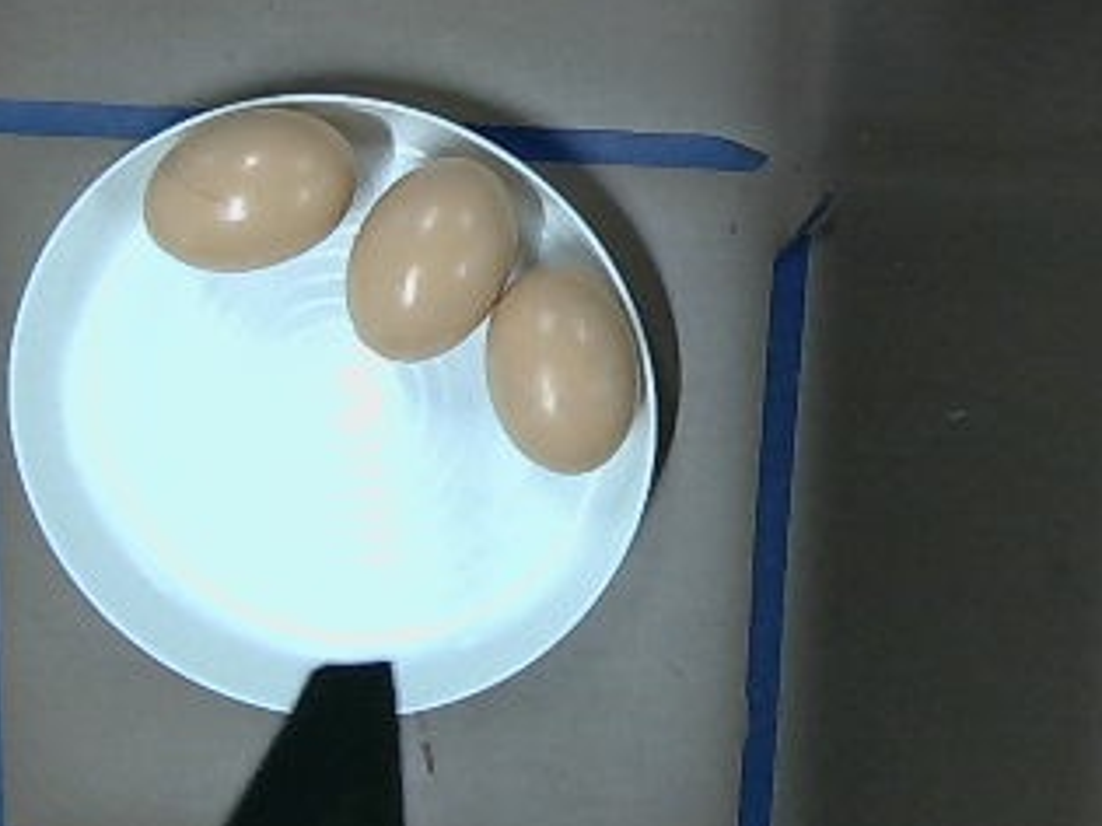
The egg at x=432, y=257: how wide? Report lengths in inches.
2.2
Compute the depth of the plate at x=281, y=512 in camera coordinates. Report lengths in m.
0.473
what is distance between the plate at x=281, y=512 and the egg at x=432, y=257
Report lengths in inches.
4.2
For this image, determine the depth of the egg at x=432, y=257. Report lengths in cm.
42.1
